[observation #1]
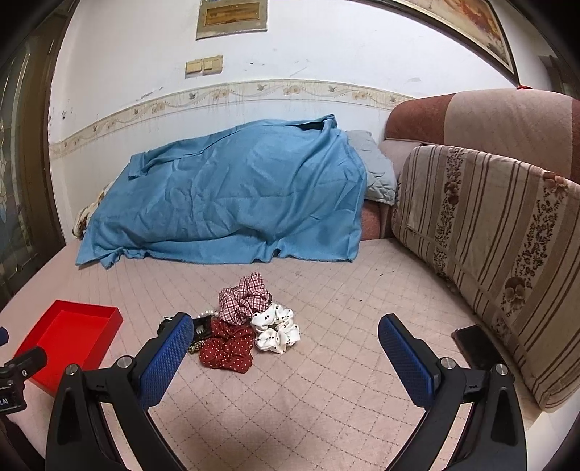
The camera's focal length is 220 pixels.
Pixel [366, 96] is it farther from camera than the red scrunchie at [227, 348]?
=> Yes
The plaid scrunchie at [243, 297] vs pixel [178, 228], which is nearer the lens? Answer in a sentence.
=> The closer one is the plaid scrunchie at [243, 297].
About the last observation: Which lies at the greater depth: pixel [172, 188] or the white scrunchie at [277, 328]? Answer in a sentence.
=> That's pixel [172, 188].
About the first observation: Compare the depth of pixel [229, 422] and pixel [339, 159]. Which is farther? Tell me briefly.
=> Pixel [339, 159], I'd say.
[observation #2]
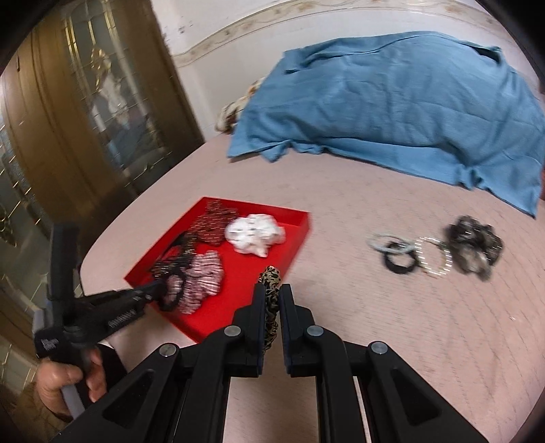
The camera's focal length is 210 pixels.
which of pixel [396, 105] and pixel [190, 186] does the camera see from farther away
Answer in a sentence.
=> That would be pixel [190, 186].
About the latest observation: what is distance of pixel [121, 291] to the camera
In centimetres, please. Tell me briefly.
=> Roughly 20.6 centimeters from the viewpoint.
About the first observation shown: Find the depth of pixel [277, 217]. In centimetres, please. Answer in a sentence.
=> It's roughly 61.2 centimeters from the lens.
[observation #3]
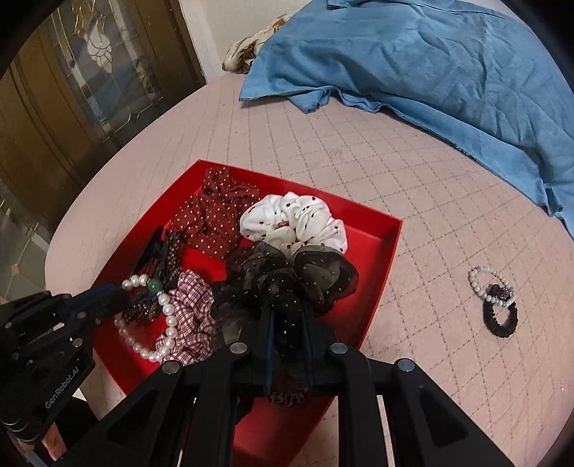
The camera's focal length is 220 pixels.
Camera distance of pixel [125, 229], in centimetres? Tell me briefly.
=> Around 24.7 centimeters.
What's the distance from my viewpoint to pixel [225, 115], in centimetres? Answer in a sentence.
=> It's roughly 37.9 centimeters from the lens.
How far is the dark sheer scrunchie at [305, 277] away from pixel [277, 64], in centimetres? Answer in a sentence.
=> That's roughly 48.9 centimeters.
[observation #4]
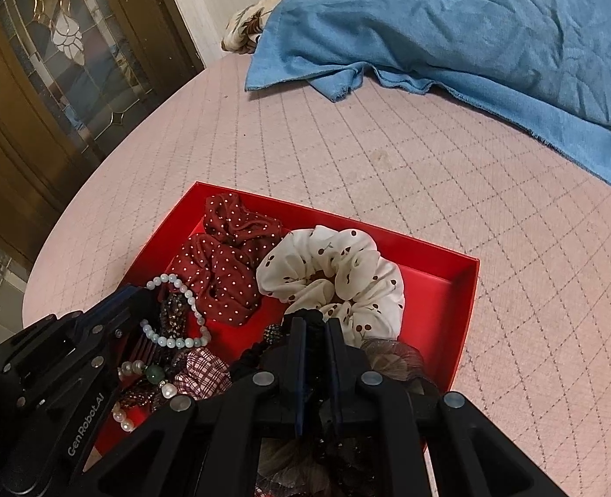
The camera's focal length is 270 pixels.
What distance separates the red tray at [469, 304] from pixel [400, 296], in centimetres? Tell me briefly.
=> 4.2 centimeters or so.
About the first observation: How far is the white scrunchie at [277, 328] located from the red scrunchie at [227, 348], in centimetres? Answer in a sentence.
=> They're about 8.8 centimeters apart.
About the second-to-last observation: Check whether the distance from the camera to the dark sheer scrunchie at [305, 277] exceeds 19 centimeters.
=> No
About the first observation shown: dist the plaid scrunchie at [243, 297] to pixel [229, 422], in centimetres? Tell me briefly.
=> About 19.9 centimeters, straight-line.
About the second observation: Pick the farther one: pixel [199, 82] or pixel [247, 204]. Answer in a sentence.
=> Pixel [199, 82] is farther.
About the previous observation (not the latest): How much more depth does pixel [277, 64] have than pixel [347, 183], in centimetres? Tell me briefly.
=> About 12.7 centimeters further away.
